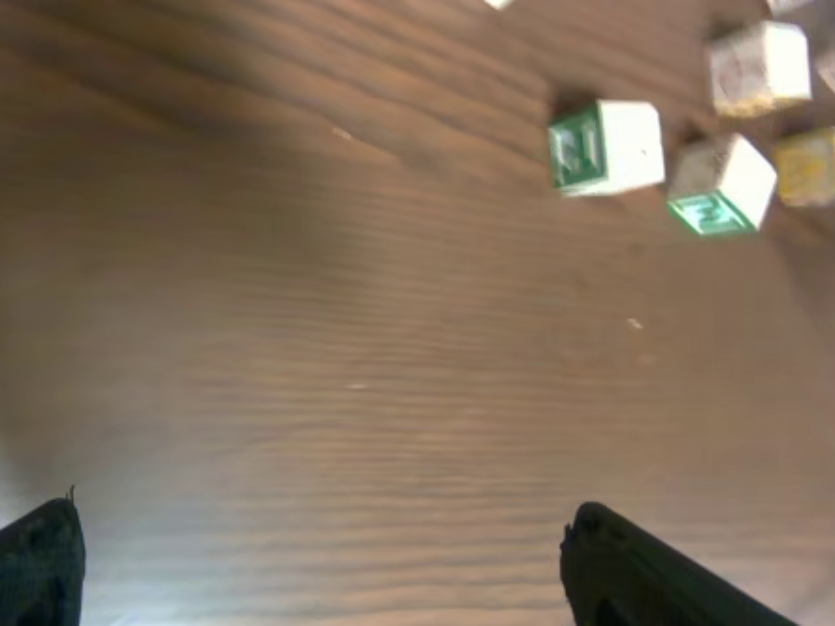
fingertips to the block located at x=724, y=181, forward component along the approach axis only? 19.2 centimetres.
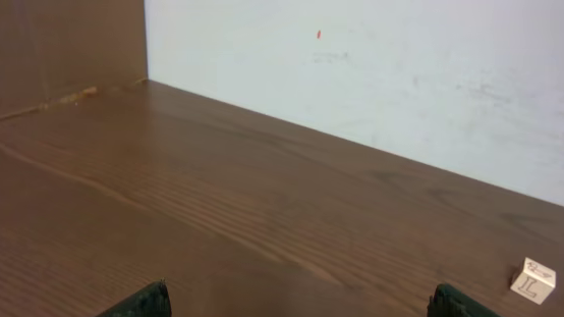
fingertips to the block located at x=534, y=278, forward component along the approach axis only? 19.1 centimetres.
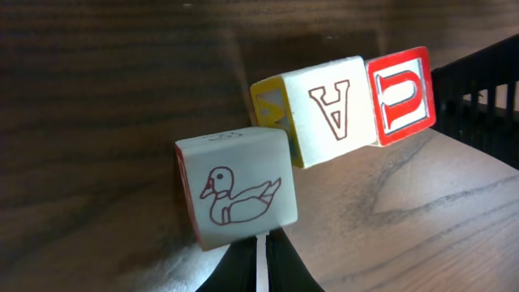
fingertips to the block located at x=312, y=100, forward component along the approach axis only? 0.7 centimetres.
